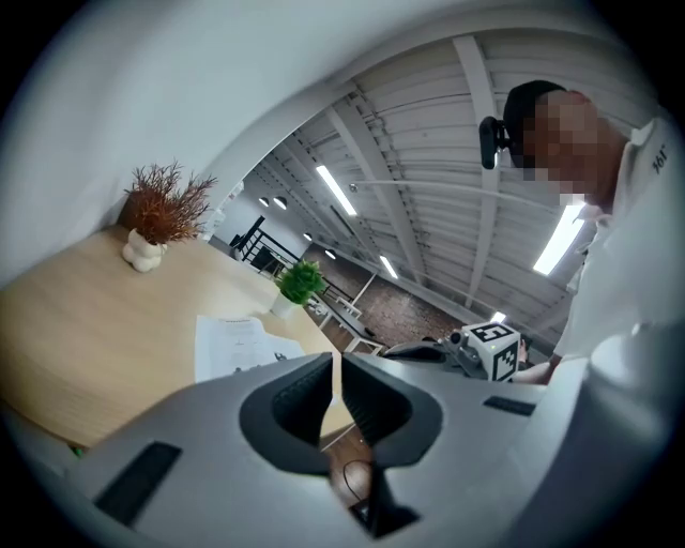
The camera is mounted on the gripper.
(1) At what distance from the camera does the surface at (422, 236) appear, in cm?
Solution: 319.3 centimeters
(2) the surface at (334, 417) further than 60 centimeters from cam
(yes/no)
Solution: no
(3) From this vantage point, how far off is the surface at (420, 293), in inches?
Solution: 175.5 inches
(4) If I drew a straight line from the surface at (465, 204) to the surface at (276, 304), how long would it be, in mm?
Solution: 2619 millimeters
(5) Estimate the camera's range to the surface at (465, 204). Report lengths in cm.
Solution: 186.9 centimeters
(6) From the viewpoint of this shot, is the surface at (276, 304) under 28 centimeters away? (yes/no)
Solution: no
